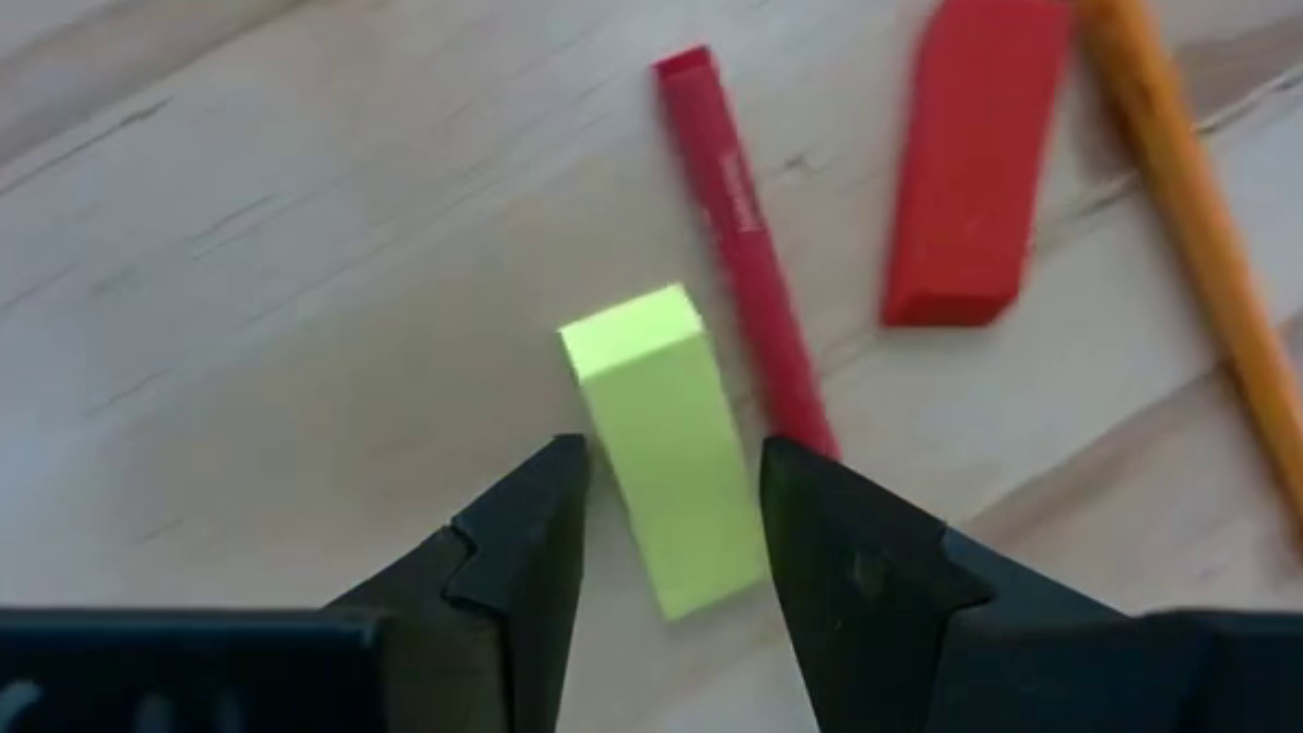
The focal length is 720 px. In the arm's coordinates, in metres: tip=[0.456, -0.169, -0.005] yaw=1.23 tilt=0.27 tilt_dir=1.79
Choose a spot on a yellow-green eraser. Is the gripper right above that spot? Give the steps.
Yellow-green eraser: at (659, 434)
Where the gripper would land: (684, 472)
Offset right in the image ≈ -0.004 m
Offset up in the image ≈ 0.006 m
Image right, in the arm's axes = (cos(yaw), sin(yaw)) = (cos(1.23), sin(1.23)) = (0.334, 0.942)
Image up, in the arm's axes = (-sin(yaw), cos(yaw)) = (-0.942, 0.334)
Move = offset right × image right + offset up × image up = -0.004 × (0.334, 0.942) + 0.006 × (-0.942, 0.334) = (-0.007, -0.002) m
New position = tip + move = (0.456, -0.169) + (-0.007, -0.002) = (0.449, -0.171) m
Length of the move = √((-0.007)² + (-0.002)²) = 0.007 m
Lined up (within 0.02 m)? 0.007 < 0.02, so yes
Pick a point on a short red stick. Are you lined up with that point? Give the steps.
Short red stick: at (745, 276)
Where the gripper would land: (684, 472)
Offset right in the image ≈ 0.010 m
Offset up in the image ≈ 0.030 m
Image right, in the arm's axes = (cos(yaw), sin(yaw)) = (cos(1.23), sin(1.23)) = (0.334, 0.942)
Image up, in the arm's axes = (-sin(yaw), cos(yaw)) = (-0.942, 0.334)
Move = offset right × image right + offset up × image up = 0.010 × (0.334, 0.942) + 0.030 × (-0.942, 0.334) = (-0.025, 0.019) m
New position = tip + move = (0.456, -0.169) + (-0.025, 0.019) = (0.431, -0.150) m
Length of the move = √((-0.025)² + 0.019²) = 0.031 m
Lined up (within 0.02 m)? 0.031 ≥ 0.02, so no
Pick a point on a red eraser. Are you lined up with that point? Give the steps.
Red eraser: at (971, 155)
Where the gripper would land: (684, 472)
Offset right in the image ≈ 0.045 m
Offset up in the image ≈ 0.048 m
Image right, in the arm's axes = (cos(yaw), sin(yaw)) = (cos(1.23), sin(1.23)) = (0.334, 0.942)
Image up, in the arm's axes = (-sin(yaw), cos(yaw)) = (-0.942, 0.334)
Move = offset right × image right + offset up × image up = 0.045 × (0.334, 0.942) + 0.048 × (-0.942, 0.334) = (-0.030, 0.058) m
New position = tip + move = (0.456, -0.169) + (-0.030, 0.058) = (0.426, -0.111) m
Length of the move = √((-0.030)² + 0.058²) = 0.065 m
Lined up (within 0.02 m)? 0.065 ≥ 0.02, so no
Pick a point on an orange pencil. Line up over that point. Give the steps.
Orange pencil: at (1198, 210)
Where the gripper would land: (684, 472)
Offset right in the image ≈ 0.089 m
Offset up in the image ≈ 0.039 m
Image right, in the arm's axes = (cos(yaw), sin(yaw)) = (cos(1.23), sin(1.23)) = (0.334, 0.942)
Image up, in the arm's axes = (-sin(yaw), cos(yaw)) = (-0.942, 0.334)
Move = offset right × image right + offset up × image up = 0.089 × (0.334, 0.942) + 0.039 × (-0.942, 0.334) = (-0.007, 0.097) m
New position = tip + move = (0.456, -0.169) + (-0.007, 0.097) = (0.449, -0.072) m
Length of the move = √((-0.007)² + 0.097²) = 0.097 m
Already lined up (within 0.02 m)? 0.097 ≥ 0.02, so no
